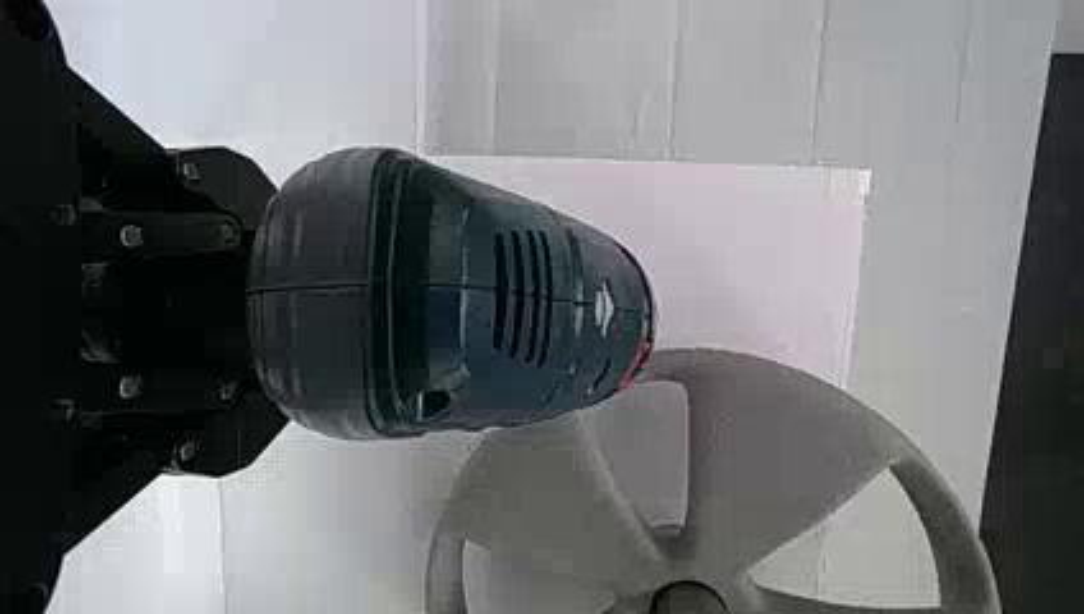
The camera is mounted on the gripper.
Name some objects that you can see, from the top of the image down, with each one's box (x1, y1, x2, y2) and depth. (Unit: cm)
white paper sheet: [51, 0, 826, 182]; 43.9 cm
white paper sheet: [222, 159, 867, 614]; 33.1 cm
gray plastic wheel: [427, 350, 1000, 614]; 25.7 cm

